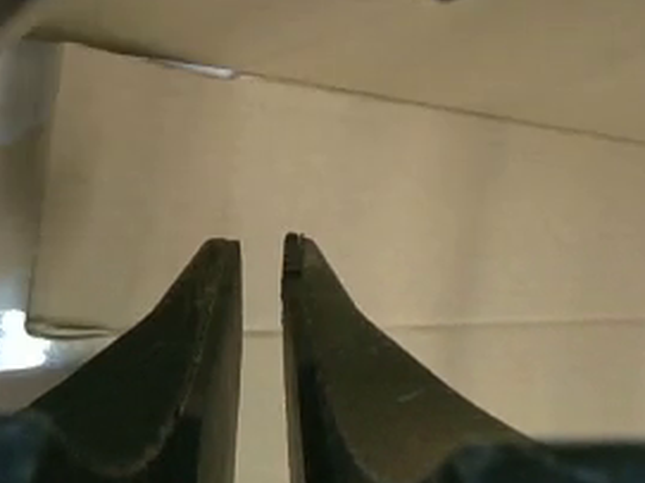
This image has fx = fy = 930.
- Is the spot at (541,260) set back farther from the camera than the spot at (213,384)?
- Yes
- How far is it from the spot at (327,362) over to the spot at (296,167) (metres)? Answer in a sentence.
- distance from the spot at (327,362) to the spot at (296,167) is roughly 0.135 metres
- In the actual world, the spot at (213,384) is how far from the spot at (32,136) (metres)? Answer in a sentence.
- The distance separating the spot at (213,384) and the spot at (32,136) is roughly 0.101 metres.
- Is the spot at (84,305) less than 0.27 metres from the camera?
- Yes
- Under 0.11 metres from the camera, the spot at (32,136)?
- No
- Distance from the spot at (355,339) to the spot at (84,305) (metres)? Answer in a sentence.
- Going straight from the spot at (84,305) to the spot at (355,339) covers 0.105 metres.
